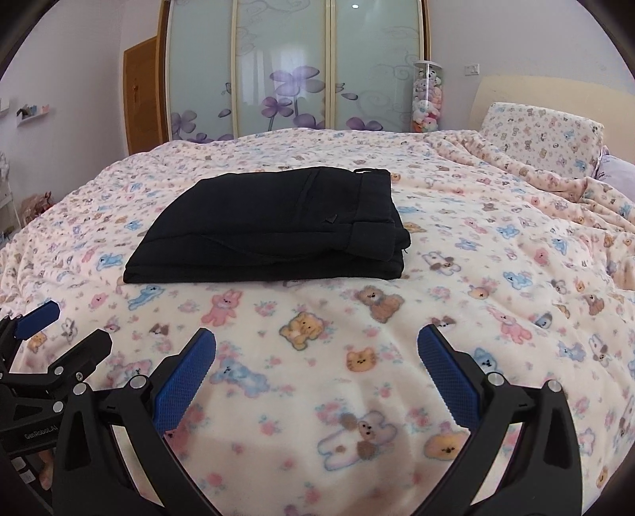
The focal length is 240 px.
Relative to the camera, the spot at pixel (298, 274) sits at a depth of 9.1 inches.
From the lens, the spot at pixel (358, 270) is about 9.2 inches away.
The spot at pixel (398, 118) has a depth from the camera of 74.2 inches.
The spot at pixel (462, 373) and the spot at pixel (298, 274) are 7.1 inches apart.
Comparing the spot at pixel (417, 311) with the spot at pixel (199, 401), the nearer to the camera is the spot at pixel (199, 401).
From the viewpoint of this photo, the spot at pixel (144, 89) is 74.9 inches away.
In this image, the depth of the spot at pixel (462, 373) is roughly 2.7 inches.
